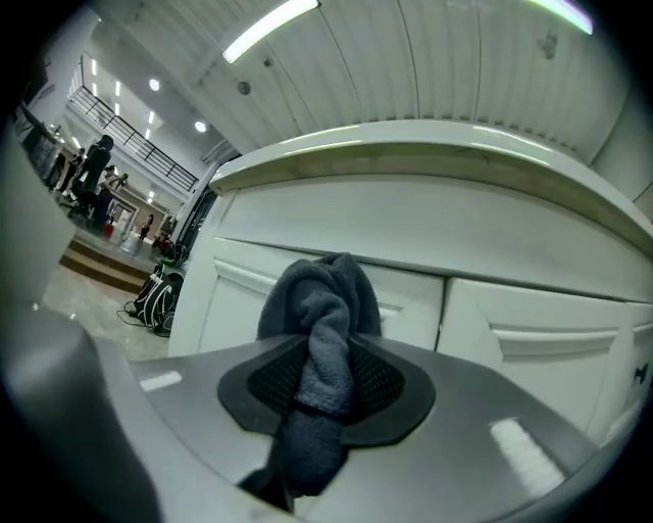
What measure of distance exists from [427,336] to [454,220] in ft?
0.29

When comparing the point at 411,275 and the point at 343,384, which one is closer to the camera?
the point at 343,384

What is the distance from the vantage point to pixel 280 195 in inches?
6.89

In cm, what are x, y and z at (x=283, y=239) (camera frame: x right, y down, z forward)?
(-4.6, -1.8, 14.8)

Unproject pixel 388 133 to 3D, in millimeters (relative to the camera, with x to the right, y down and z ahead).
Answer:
(52, -111, 110)

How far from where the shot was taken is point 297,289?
0.348 ft

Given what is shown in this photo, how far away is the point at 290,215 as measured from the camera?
15.7 cm

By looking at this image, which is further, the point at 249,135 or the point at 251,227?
the point at 249,135

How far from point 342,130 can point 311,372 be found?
0.699 feet

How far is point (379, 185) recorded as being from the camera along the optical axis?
0.13 m

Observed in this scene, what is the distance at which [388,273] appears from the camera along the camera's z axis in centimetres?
10.6

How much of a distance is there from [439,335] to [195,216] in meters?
5.41

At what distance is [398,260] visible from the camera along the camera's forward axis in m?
0.10

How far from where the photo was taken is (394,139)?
0.343 feet

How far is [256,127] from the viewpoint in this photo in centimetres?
191.2

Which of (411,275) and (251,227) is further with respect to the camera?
(251,227)

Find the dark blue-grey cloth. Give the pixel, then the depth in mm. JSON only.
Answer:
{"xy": [325, 305], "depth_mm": 98}

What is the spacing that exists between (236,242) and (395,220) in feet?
0.59
